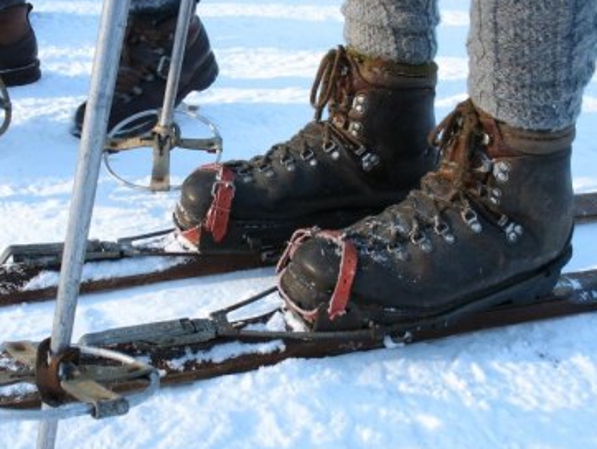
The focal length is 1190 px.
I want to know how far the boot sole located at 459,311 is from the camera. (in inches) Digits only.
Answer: 45.7
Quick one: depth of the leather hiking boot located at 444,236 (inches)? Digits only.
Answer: 45.7
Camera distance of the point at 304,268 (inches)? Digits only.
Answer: 45.5
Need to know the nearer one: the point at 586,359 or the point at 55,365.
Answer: point at 55,365
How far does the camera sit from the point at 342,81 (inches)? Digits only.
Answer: 52.2
